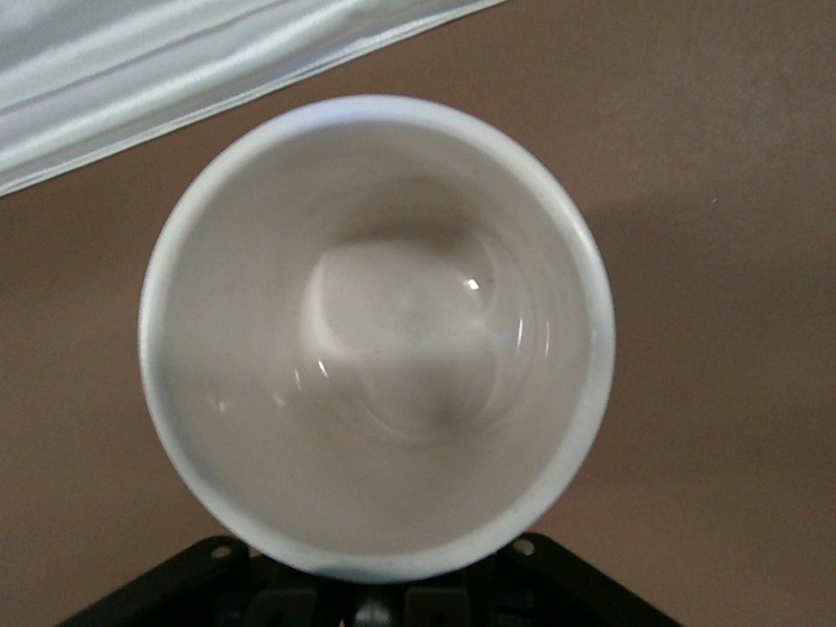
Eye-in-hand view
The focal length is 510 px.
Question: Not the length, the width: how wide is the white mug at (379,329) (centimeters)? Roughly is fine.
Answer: 10 centimeters

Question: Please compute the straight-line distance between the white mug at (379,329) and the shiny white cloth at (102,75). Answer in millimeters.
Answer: 197 millimeters

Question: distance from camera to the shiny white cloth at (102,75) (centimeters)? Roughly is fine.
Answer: 25 centimeters

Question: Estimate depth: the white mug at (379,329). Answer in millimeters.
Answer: 192 millimeters

